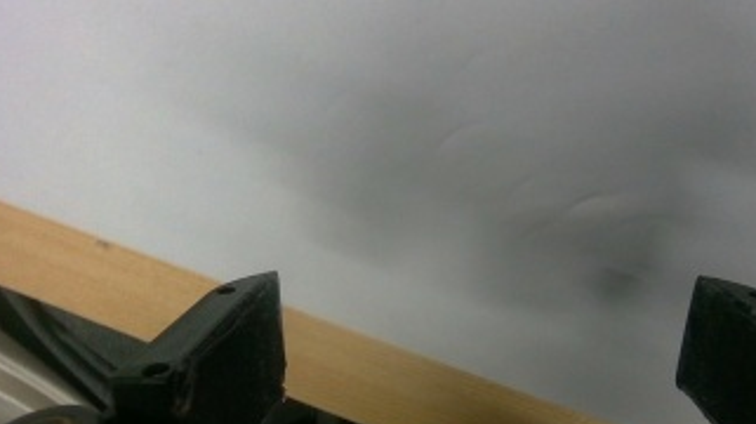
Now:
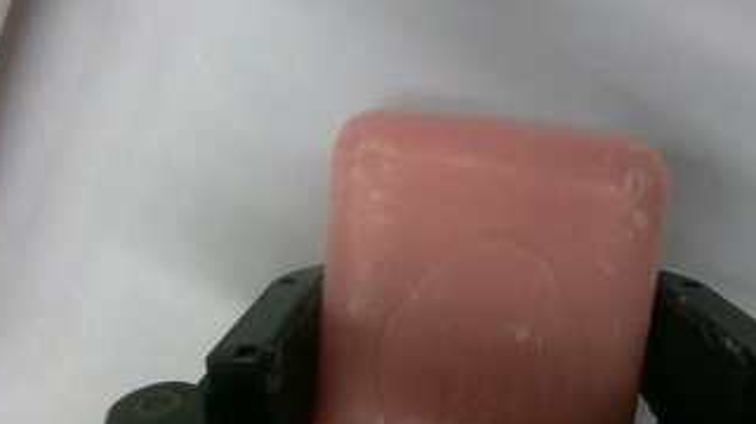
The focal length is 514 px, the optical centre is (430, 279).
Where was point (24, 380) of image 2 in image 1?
out of view
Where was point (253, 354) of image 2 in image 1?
on the gripper
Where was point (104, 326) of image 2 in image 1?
out of view
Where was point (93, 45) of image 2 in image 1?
out of view
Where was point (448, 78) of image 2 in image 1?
out of view
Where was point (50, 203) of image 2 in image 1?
out of view
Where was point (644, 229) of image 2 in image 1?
moved
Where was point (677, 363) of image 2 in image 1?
on the gripper
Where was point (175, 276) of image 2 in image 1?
out of view
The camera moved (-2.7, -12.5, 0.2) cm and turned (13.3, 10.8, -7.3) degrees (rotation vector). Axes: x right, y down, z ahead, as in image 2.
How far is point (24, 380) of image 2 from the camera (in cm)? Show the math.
Same point in image 1: out of view, so can't triangulate
Depth ≈ 11.2 cm
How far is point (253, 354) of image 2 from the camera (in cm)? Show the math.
Same point in image 1: it moves with the camera, so can't triangulate
Depth ≈ 6.4 cm
